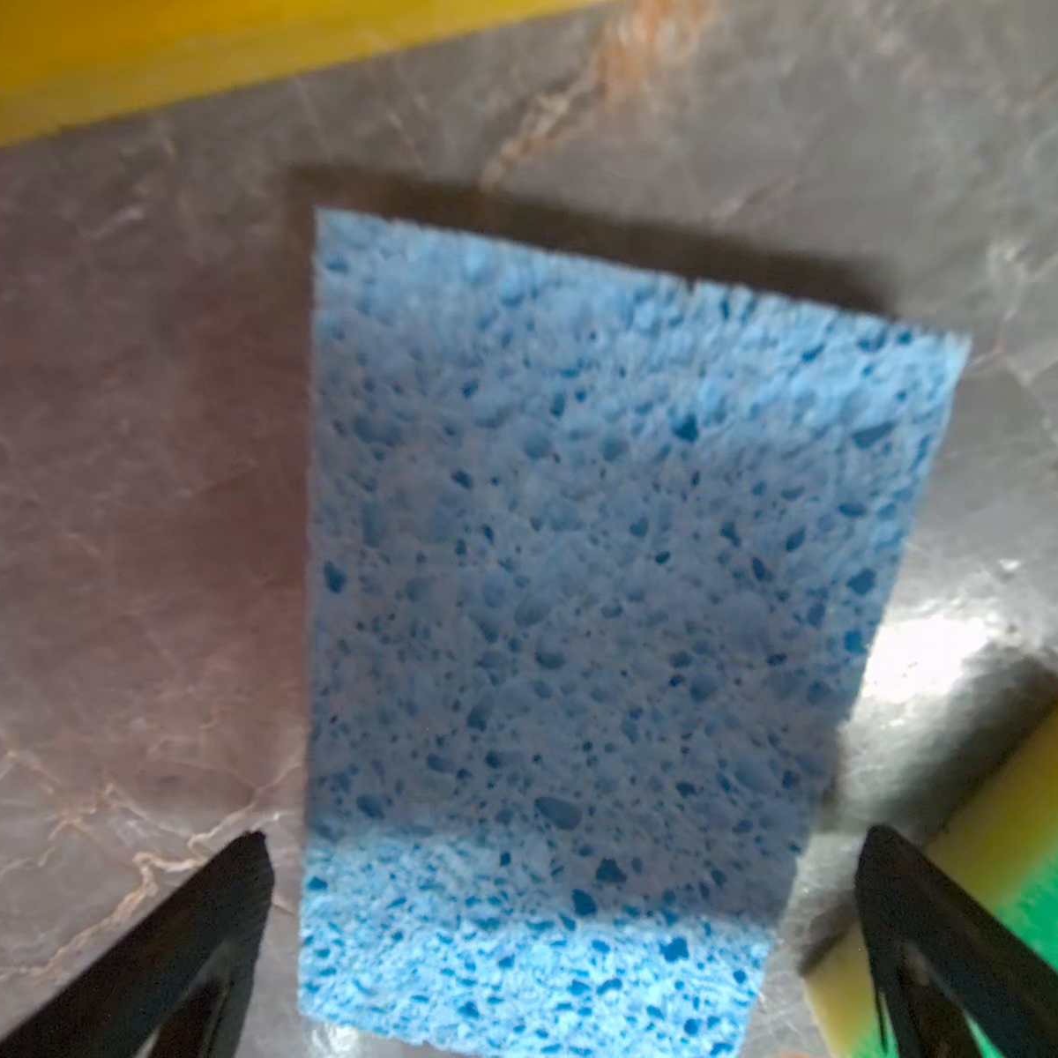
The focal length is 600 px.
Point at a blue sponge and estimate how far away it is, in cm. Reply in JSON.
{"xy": [625, 460], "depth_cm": 7.2}
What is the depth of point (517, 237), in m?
0.079
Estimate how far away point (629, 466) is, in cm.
7.2
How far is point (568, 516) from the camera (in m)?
0.074
